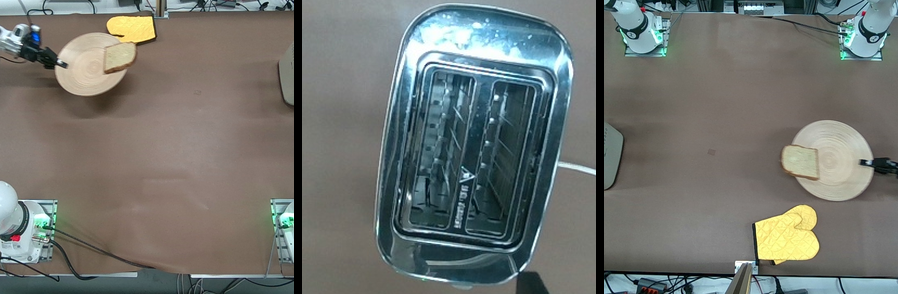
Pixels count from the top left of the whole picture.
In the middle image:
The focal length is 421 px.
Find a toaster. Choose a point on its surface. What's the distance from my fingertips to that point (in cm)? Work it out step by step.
Where the fingertips would meet: at (396, 280), depth ≈ 16.4 cm
Toaster: at (472, 157), depth ≈ 36.8 cm
Ahead = object depth − fingertip depth = 36.8 − 16.4 = 20.4 cm
Right of the fingertips ≈ 5.3 cm
Down from the fingertips ≈ -3.3 cm
Total distance = √(ahead² + right² + down²) = √(20.4² + 5.3² + (-3.3)²) = 21.3 cm
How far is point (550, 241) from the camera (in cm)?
57.5
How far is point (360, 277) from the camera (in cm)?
58.2
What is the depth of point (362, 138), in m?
0.55
